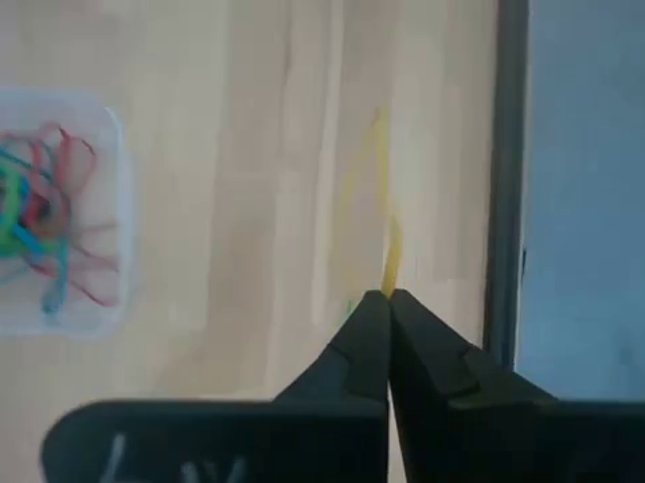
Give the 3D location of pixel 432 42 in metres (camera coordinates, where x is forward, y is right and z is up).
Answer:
(0.381, 0.097, 0.177)

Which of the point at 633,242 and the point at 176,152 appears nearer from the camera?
the point at 176,152

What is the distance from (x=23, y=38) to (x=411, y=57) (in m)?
0.300

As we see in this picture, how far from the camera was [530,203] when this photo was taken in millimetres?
402

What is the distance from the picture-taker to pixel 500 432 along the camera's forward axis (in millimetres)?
42

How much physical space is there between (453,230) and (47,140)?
0.326m

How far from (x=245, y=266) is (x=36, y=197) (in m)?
0.153

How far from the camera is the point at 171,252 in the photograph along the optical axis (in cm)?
33.5

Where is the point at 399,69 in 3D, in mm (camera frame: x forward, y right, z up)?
(374, 67, 150)

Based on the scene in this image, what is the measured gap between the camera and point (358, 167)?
0.365 metres

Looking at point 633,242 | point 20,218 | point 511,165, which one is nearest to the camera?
point 20,218

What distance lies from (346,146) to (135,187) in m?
0.168

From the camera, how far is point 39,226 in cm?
31.0

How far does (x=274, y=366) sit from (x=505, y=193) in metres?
0.253

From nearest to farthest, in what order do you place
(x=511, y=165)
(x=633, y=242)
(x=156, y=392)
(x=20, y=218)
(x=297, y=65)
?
1. (x=20, y=218)
2. (x=156, y=392)
3. (x=297, y=65)
4. (x=511, y=165)
5. (x=633, y=242)

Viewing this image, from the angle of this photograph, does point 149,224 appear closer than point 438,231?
Yes

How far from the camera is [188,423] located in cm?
3.6

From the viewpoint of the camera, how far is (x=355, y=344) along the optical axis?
0.074 m

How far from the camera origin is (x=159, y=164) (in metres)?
0.335

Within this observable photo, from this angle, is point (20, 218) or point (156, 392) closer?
point (20, 218)

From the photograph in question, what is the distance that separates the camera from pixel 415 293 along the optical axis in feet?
1.217

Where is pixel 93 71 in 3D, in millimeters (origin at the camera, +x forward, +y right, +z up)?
(328, -170, 127)
